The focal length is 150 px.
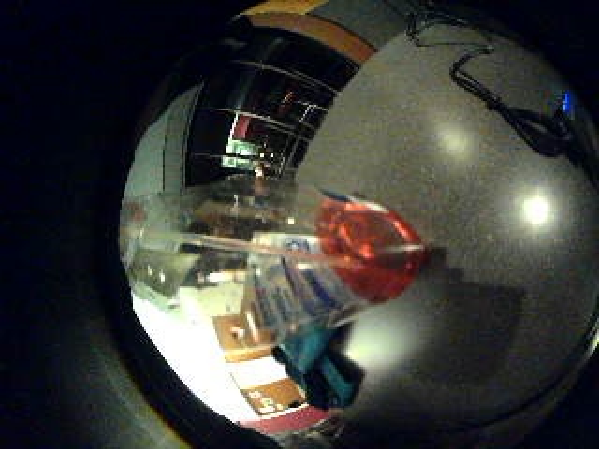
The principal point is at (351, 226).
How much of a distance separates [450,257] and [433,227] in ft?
0.103

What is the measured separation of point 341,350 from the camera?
8.18 inches

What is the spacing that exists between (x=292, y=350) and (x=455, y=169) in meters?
0.385

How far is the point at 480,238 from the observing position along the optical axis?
0.094m

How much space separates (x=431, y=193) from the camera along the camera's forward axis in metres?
0.129

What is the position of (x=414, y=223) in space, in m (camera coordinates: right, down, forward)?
(0.061, -0.003, 0.141)

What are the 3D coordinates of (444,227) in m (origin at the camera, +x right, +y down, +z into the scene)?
(0.082, 0.001, 0.119)

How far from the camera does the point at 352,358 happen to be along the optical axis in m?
0.186

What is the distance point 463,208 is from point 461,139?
0.218 feet

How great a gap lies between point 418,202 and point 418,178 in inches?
0.99

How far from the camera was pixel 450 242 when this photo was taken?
4.49 inches

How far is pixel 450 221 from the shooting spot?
0.115 meters

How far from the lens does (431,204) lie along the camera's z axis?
129mm

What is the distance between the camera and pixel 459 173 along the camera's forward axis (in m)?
0.108

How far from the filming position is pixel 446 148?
0.115 meters

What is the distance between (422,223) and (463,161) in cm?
7.1

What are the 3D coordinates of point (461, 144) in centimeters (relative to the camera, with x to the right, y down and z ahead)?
(10.1, -7.5, 10.3)
